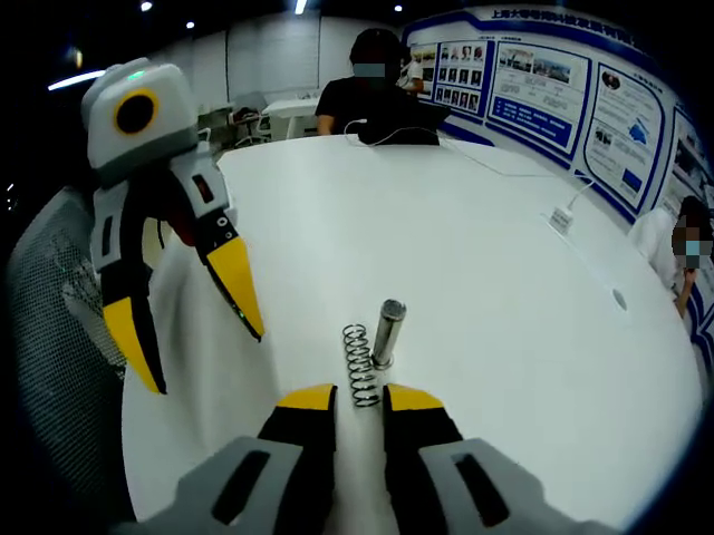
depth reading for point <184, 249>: 0.213m
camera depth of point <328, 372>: 0.136m
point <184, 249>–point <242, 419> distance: 0.205m
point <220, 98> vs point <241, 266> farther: Point <220, 98>
